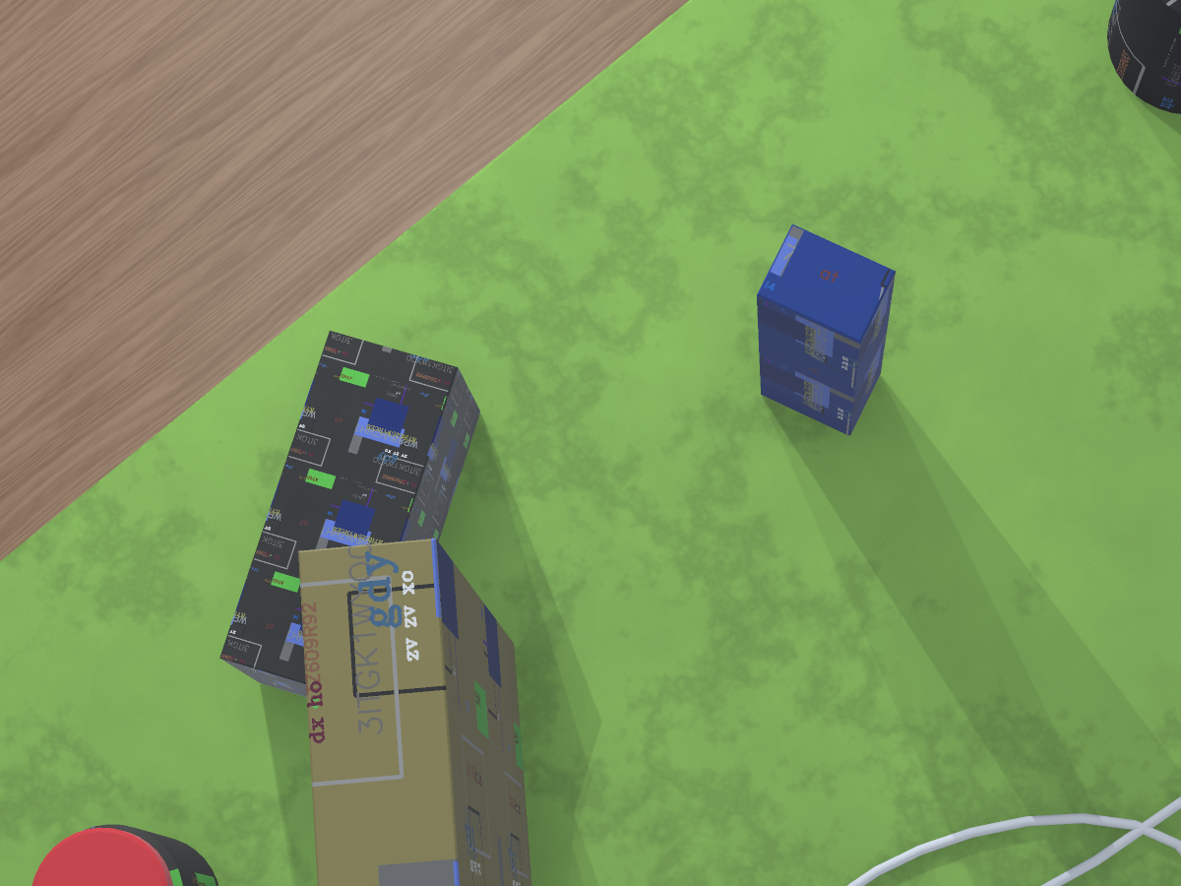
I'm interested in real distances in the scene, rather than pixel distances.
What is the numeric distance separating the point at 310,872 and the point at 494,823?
190mm

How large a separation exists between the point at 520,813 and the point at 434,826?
0.267m

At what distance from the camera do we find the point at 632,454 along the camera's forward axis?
4.359ft

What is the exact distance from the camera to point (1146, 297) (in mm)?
1326

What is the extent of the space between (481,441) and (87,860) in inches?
11.44

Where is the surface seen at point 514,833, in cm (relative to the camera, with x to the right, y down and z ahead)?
(-3.5, 17.9, 122.3)

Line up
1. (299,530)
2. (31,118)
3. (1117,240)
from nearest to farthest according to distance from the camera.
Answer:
(299,530), (1117,240), (31,118)

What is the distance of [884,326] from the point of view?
121.7cm

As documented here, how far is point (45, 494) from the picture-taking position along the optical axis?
2219 mm

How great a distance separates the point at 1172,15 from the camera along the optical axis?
48.40 inches

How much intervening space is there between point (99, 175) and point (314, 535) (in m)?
1.115

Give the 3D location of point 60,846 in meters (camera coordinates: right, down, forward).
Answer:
(-0.239, 0.182, 1.198)

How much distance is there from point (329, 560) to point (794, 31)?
479 millimetres

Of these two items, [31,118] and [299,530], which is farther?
[31,118]

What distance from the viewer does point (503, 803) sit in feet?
3.889

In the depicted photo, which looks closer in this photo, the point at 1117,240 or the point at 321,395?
the point at 321,395

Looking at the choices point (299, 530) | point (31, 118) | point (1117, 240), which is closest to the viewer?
point (299, 530)

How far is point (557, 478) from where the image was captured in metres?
1.329

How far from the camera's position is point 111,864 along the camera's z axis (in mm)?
1195

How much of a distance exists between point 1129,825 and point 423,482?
374 millimetres

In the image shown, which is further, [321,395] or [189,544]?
[189,544]

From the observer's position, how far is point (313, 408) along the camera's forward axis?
4.087 feet

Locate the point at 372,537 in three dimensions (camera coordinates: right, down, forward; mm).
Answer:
(-101, 43, 1231)
